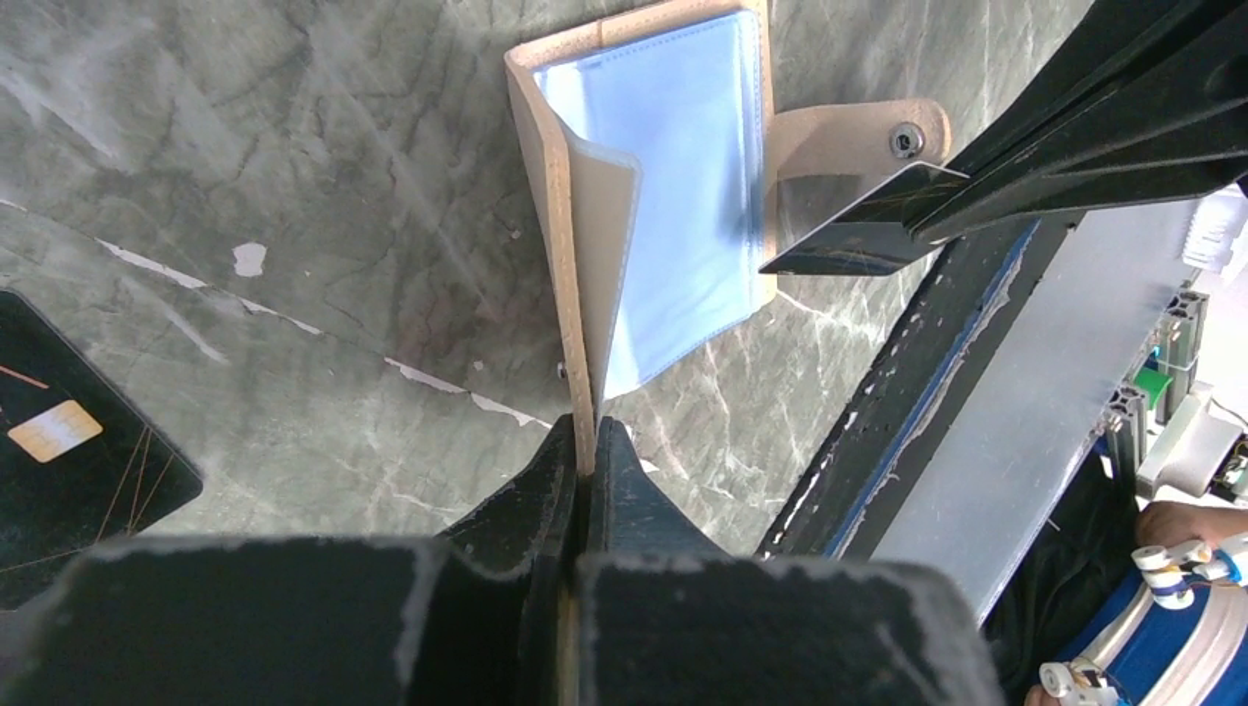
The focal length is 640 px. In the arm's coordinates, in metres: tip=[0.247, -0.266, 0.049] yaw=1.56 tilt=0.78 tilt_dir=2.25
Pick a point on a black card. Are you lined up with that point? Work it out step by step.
Black card: at (97, 477)
Spot straight below the gripper: (513, 370)
Offset right in the image ≈ -0.093 m
Offset up in the image ≈ 0.004 m
Image right, in the arm's axes = (cos(yaw), sin(yaw)) = (cos(1.56), sin(1.56)) = (0.011, 1.000)
Image up, in the arm's axes = (-sin(yaw), cos(yaw)) = (-1.000, 0.011)
Move = offset right · image right + offset up · image up = -0.093 · (0.011, 1.000) + 0.004 · (-1.000, 0.011) = (-0.005, -0.093) m
Target = tip + move = (0.247, -0.266) + (-0.005, -0.093) = (0.242, -0.359) m
Distance to move = √((-0.005)² + (-0.093)²) = 0.093 m
Lined up (within 0.02 m)? 0.093 ≥ 0.02, so no
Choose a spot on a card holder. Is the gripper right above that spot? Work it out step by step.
Card holder: at (661, 147)
Spot straight below the gripper: (513, 370)
Offset right in the image ≈ 0.042 m
Offset up in the image ≈ 0.058 m
Image right, in the arm's axes = (cos(yaw), sin(yaw)) = (cos(1.56), sin(1.56)) = (0.011, 1.000)
Image up, in the arm's axes = (-sin(yaw), cos(yaw)) = (-1.000, 0.011)
Move = offset right · image right + offset up · image up = 0.042 · (0.011, 1.000) + 0.058 · (-1.000, 0.011) = (-0.058, 0.043) m
Target = tip + move = (0.247, -0.266) + (-0.058, 0.043) = (0.189, -0.223) m
Distance to move = √((-0.058)² + 0.043²) = 0.072 m
Lined up (within 0.02 m)? 0.072 ≥ 0.02, so no
